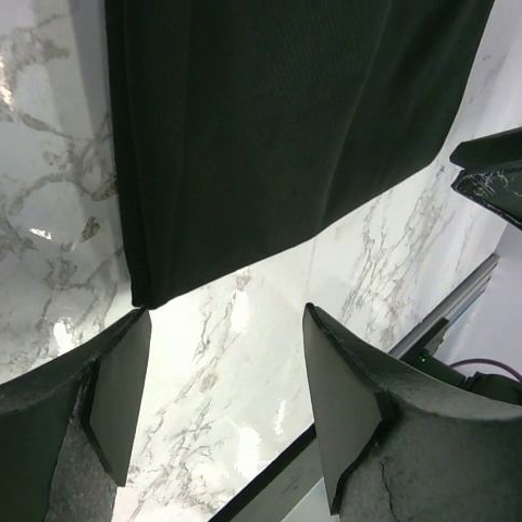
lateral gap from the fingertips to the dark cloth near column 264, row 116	1.4 centimeters right
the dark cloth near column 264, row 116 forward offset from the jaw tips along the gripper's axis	4.7 centimeters
